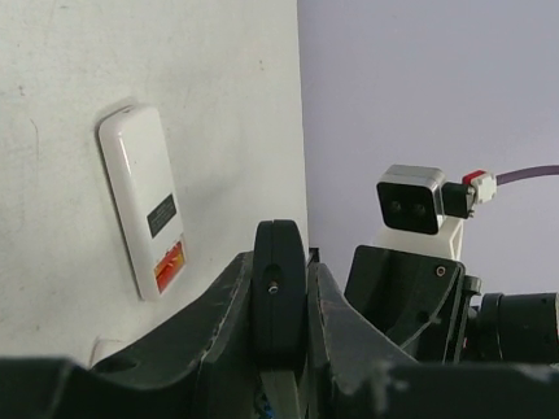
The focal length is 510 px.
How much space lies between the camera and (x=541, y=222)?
778 mm

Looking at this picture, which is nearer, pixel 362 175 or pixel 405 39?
pixel 405 39

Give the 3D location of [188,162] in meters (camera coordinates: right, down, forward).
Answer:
(-0.076, -0.039, 0.431)

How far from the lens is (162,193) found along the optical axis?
35.5cm

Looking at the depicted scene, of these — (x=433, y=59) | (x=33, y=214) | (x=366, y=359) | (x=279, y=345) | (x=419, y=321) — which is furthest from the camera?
(x=433, y=59)

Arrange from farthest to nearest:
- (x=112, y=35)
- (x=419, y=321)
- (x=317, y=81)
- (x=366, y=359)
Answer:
1. (x=317, y=81)
2. (x=112, y=35)
3. (x=419, y=321)
4. (x=366, y=359)

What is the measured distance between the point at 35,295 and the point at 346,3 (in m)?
0.644

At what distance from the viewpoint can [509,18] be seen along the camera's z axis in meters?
0.705

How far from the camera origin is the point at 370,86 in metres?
0.784

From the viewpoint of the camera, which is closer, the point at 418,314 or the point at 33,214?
the point at 33,214

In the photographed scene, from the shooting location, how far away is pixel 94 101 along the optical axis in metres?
0.311

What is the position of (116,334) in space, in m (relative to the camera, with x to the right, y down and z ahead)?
(-0.107, 0.081, 0.336)

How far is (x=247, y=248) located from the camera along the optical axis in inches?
22.55

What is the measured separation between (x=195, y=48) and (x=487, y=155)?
1.690 ft

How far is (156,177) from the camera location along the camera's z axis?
1.139 ft

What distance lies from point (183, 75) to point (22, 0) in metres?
0.169

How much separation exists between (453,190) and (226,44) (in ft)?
0.923

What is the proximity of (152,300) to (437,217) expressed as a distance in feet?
0.665

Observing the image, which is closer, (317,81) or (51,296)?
(51,296)

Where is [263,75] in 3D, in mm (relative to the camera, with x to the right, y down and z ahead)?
(-18, -160, 613)

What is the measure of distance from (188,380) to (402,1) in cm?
77.0

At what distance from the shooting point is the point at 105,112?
32.2 centimetres

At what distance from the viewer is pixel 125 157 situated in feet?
1.029
